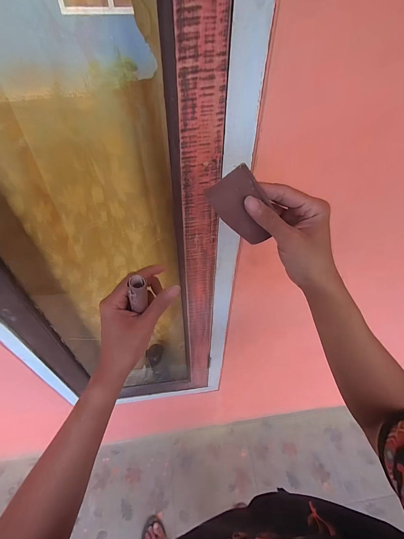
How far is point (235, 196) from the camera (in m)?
0.297
